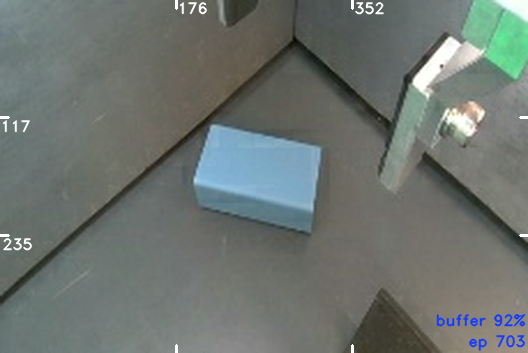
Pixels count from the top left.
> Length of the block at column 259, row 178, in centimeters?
Around 9.9 cm, longest side.
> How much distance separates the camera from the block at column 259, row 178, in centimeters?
About 29.8 cm from the camera.
